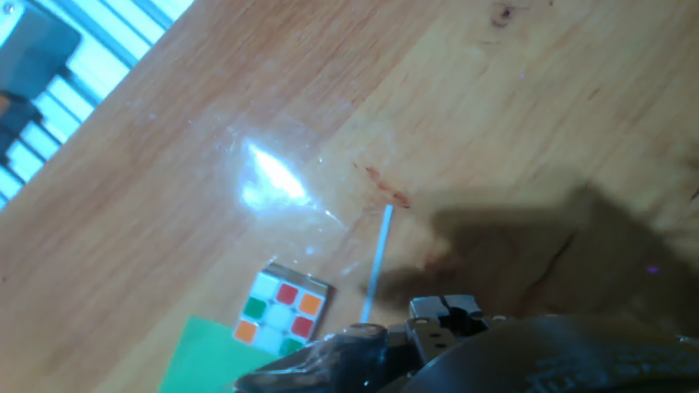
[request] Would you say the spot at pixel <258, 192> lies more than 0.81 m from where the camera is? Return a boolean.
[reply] False
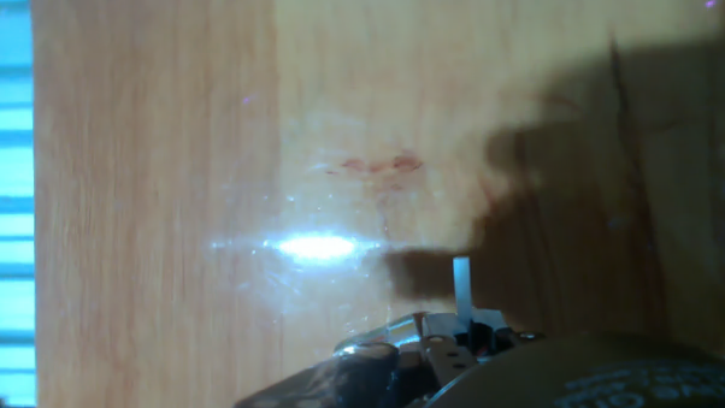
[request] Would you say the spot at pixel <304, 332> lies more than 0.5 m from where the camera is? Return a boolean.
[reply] False
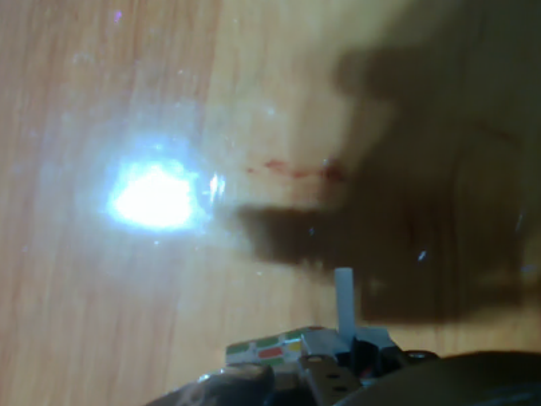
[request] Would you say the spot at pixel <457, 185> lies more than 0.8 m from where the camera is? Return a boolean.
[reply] False
